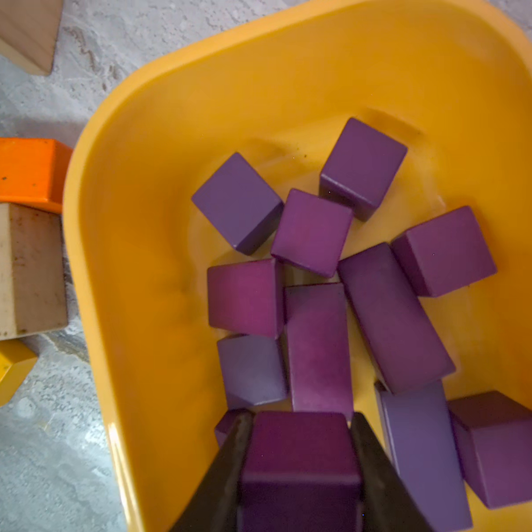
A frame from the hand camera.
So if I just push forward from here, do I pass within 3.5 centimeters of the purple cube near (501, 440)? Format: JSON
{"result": false}
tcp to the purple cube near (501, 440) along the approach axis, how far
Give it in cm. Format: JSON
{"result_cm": 1.4}
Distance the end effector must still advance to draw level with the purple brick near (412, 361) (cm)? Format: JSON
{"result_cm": 3.5}
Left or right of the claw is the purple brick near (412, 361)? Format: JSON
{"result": "right"}
